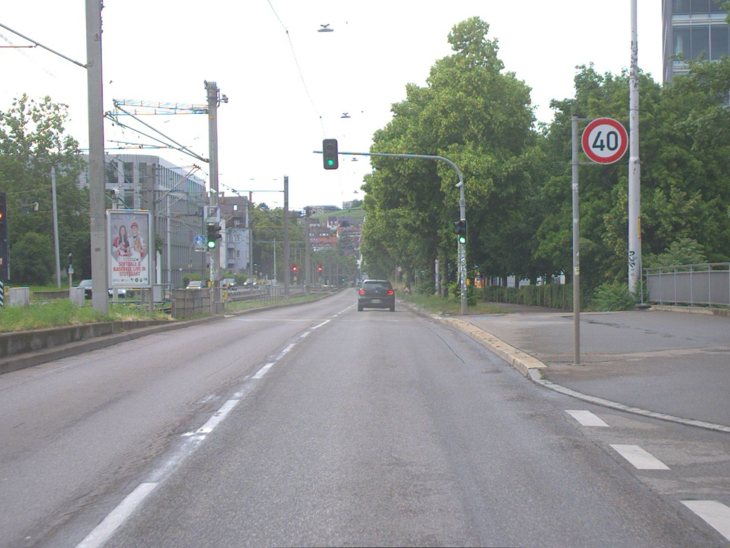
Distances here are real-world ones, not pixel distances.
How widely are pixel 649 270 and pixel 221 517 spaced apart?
43.3 metres

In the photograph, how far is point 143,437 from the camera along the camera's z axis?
13.2 m

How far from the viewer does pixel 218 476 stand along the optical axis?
10.6 meters

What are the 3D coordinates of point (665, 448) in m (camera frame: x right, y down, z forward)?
(2.46, 1.42, 12.80)

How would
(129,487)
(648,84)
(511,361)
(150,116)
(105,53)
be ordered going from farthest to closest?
(150,116), (648,84), (105,53), (511,361), (129,487)

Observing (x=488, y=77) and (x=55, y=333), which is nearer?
(x=55, y=333)

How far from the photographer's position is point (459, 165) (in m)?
58.1

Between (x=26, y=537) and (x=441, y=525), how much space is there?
7.53 feet

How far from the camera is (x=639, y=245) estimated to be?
51860mm

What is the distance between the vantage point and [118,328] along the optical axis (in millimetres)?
29836

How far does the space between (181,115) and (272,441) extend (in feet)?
140

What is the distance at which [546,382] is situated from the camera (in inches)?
753

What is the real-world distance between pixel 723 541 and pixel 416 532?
5.58 ft

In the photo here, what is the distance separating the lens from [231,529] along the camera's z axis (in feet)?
29.0

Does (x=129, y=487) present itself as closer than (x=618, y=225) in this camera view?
Yes

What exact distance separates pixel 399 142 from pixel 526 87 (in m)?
5.57

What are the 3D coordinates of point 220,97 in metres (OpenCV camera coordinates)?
(-5.04, -6.11, 54.60)

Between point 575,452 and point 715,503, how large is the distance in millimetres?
2416

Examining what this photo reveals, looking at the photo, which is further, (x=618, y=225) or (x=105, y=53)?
(x=618, y=225)

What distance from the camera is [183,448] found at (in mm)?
12255

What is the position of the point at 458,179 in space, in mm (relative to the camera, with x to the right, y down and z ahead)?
(3471, -3466, 57971)

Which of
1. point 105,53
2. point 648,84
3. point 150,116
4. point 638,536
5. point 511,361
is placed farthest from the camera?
point 150,116

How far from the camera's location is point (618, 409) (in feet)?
52.7
